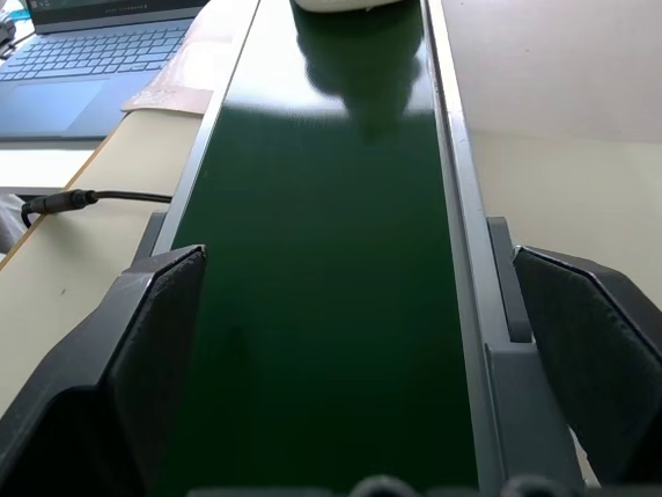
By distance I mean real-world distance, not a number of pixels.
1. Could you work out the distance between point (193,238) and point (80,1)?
0.623 m
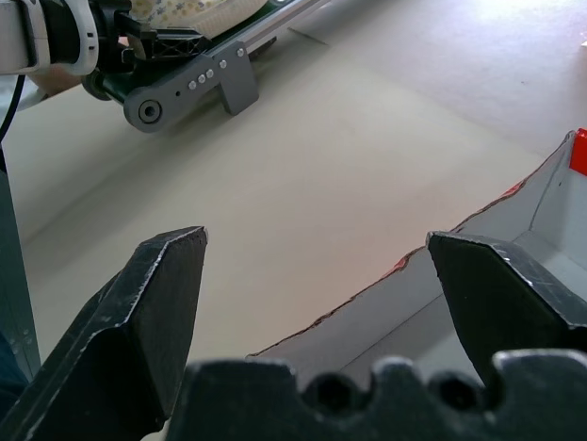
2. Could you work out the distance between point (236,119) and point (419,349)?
0.263 m
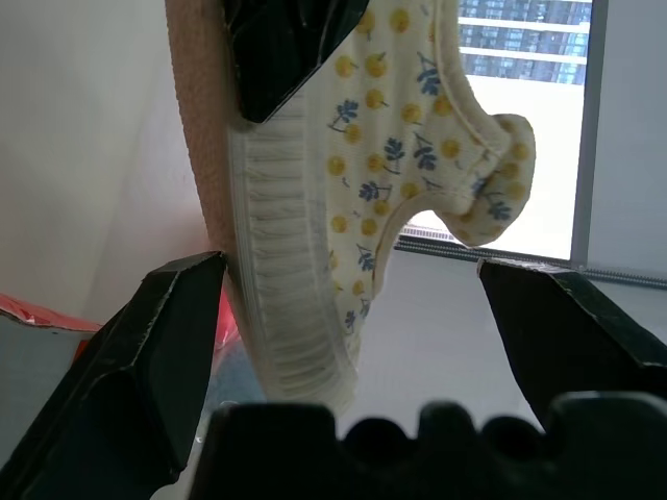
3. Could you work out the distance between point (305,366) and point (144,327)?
0.060 m
